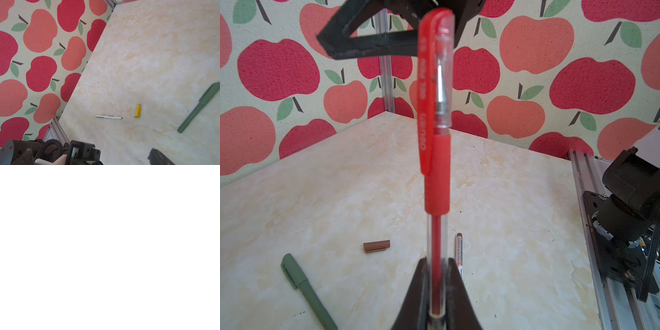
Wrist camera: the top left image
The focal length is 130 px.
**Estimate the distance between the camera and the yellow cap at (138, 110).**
about 16.3 inches

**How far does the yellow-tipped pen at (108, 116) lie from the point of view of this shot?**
about 18.7 inches

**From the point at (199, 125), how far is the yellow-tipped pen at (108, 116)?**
about 10.3 inches

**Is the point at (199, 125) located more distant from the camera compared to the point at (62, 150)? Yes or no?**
yes

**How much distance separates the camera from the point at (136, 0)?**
about 25.1 inches

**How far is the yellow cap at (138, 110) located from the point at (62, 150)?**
about 10.4 inches

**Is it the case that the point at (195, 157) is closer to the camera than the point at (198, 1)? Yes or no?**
yes

